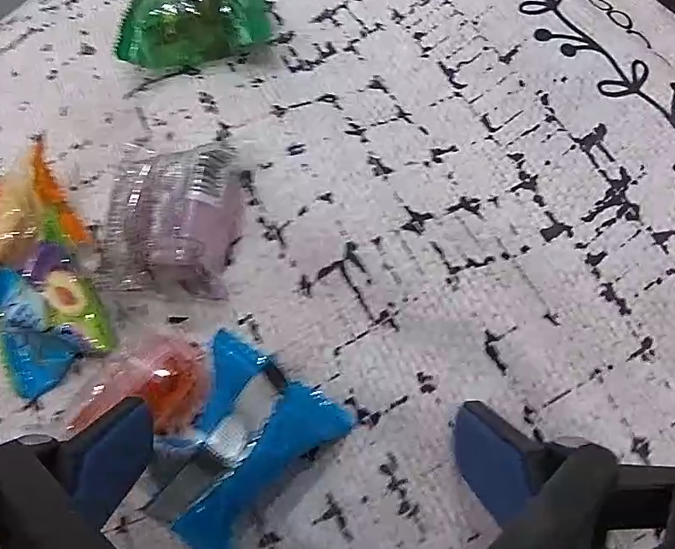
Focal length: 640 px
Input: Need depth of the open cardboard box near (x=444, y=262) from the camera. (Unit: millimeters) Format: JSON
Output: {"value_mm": null}
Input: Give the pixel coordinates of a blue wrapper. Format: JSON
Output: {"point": [258, 450]}
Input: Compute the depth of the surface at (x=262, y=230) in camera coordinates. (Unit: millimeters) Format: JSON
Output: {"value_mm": 201}
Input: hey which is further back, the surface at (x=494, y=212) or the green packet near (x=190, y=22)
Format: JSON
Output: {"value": "green packet near (x=190, y=22)"}
